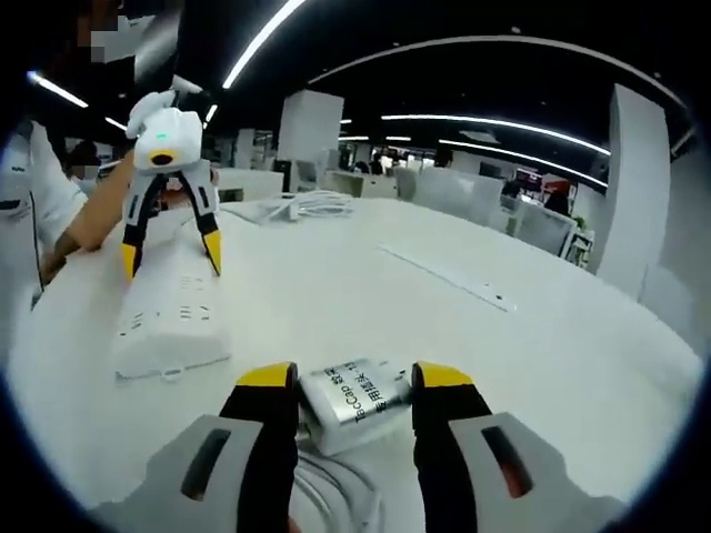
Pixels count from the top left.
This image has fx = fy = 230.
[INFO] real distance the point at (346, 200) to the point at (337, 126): 449.6 cm.
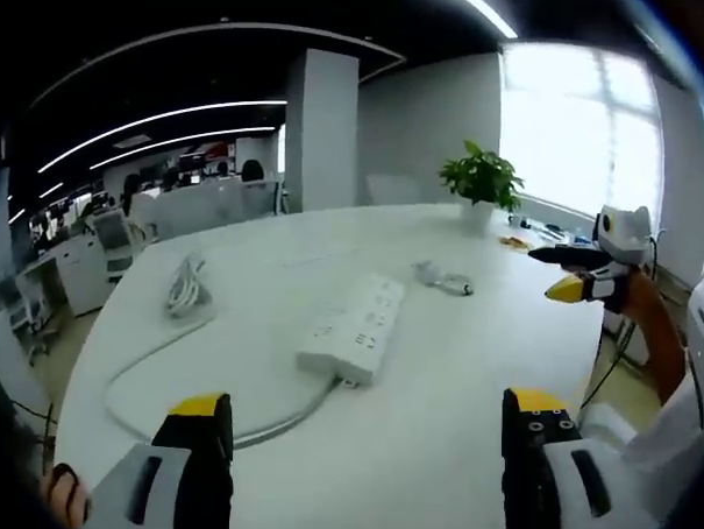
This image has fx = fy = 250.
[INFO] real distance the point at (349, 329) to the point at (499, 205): 85.9 cm.
